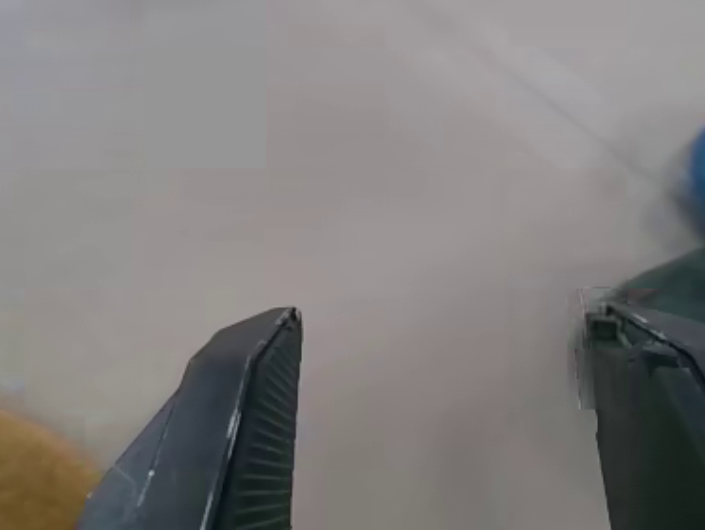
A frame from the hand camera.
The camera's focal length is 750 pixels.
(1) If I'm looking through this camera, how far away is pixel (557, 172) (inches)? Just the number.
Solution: 10.6
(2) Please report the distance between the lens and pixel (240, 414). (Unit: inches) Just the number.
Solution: 2.8
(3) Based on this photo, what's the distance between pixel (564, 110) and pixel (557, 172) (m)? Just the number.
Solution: 0.041
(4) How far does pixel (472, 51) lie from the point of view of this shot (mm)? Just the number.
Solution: 309
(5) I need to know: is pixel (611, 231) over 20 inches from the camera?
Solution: no
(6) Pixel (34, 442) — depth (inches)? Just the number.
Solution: 6.0
